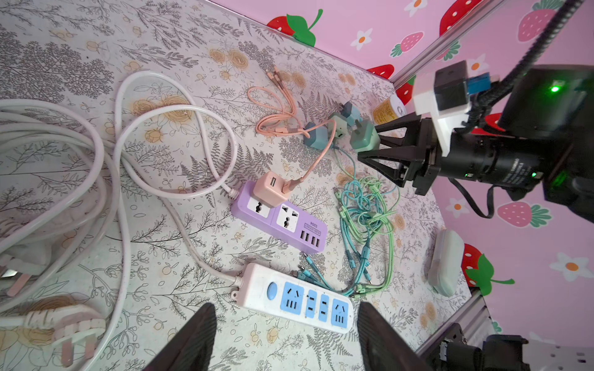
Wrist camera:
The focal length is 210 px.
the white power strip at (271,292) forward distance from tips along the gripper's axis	5 inches
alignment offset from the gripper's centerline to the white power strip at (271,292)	1 inch to the left, 6 inches down
